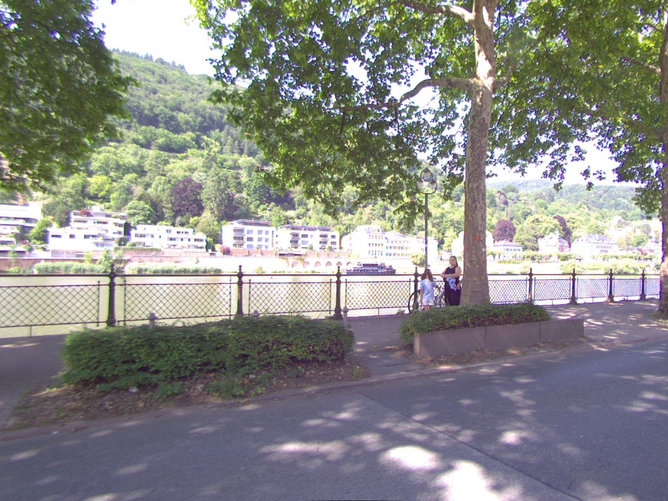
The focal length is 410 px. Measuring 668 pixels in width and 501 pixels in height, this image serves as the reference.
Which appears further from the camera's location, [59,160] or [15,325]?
[59,160]

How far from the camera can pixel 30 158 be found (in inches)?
426

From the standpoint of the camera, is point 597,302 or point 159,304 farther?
point 597,302

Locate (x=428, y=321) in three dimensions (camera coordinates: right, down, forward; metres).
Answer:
(1.60, 1.14, 6.81)

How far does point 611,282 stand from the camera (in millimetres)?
16402

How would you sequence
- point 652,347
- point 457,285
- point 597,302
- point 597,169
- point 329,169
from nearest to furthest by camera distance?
point 652,347
point 457,285
point 329,169
point 597,302
point 597,169

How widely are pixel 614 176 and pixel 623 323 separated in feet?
35.1

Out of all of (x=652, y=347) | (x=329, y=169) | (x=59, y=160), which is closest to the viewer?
(x=652, y=347)

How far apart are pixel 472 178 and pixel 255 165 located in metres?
6.04

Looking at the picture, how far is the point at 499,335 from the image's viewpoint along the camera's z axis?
7506 mm

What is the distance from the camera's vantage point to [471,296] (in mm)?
8339

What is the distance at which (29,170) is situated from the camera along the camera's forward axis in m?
10.3

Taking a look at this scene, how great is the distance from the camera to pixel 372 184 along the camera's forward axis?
12880 millimetres

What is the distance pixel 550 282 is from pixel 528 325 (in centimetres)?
790

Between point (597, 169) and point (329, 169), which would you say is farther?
point (597, 169)

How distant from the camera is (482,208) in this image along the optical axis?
838 cm

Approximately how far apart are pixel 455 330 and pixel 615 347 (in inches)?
136

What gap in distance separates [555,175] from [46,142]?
1865 centimetres

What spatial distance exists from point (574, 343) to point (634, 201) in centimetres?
1987

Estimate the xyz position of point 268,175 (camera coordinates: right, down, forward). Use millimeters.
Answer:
(-1844, -2043, 11851)

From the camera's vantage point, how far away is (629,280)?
666 inches

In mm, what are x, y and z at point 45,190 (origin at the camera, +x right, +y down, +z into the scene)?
(-6908, -1392, 10332)

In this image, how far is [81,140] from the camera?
10041 mm
